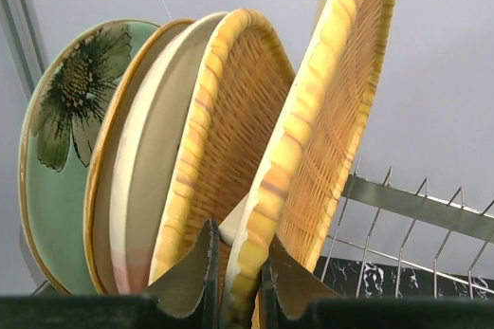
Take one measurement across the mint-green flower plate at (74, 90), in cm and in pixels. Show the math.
True size ≈ 14.1 cm
Edge pixels: (44, 273), (102, 23)
Size in the image = √((102 - 44)² + (273 - 23)²) = 257 px
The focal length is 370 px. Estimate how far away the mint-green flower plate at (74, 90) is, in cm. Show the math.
Depth = focal length × true size / size in the image = 370 × 14.1 / 257 = 20.3 cm
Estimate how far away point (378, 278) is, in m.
0.711
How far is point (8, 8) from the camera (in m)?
0.453
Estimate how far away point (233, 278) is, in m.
0.101
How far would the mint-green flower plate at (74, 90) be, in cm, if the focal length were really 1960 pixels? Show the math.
Depth = focal length × true size / size in the image = 1960 × 14.1 / 257 = 107.5 cm
